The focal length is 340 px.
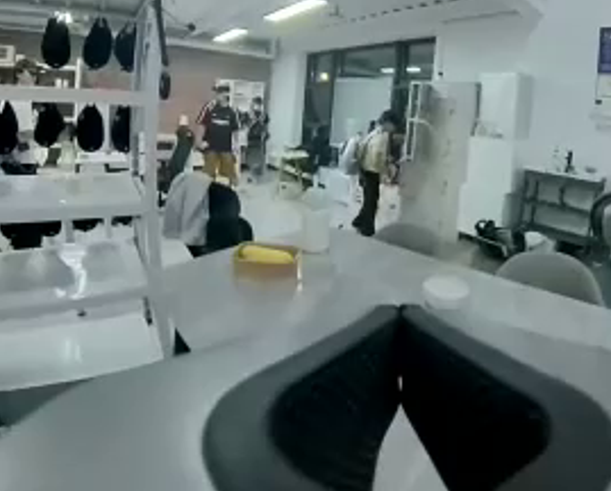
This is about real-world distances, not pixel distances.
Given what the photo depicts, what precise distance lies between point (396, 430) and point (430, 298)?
330mm

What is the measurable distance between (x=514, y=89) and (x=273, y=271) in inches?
119.13

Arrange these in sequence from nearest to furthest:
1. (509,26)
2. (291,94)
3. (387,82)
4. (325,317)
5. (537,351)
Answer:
(537,351), (325,317), (509,26), (387,82), (291,94)

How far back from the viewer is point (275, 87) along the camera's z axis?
5015mm

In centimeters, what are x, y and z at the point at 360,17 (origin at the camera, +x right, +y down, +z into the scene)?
(65.5, -320.4, 409.2)

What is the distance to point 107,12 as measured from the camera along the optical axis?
1.441 meters

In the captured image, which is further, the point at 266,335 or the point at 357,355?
the point at 266,335

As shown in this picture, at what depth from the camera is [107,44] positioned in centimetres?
151.7

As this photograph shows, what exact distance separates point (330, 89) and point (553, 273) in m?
4.651

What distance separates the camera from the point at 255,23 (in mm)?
4199

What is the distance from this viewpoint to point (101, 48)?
1511 mm

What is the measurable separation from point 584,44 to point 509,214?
184.5 centimetres

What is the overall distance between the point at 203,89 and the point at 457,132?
3843mm

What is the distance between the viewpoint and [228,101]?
4.738 meters

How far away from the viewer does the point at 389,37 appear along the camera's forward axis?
3.907m

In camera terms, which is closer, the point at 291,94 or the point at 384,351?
the point at 384,351

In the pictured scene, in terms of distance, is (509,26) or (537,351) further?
(509,26)

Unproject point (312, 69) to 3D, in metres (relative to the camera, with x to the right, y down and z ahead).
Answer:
(0.014, -2.671, 4.837)

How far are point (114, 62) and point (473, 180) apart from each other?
121.67 inches

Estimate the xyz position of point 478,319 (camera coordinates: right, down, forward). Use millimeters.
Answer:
(353, 173, 686)

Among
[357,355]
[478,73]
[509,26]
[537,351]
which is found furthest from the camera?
[478,73]

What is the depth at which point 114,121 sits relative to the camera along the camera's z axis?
5.657 ft

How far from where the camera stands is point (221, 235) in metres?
1.533
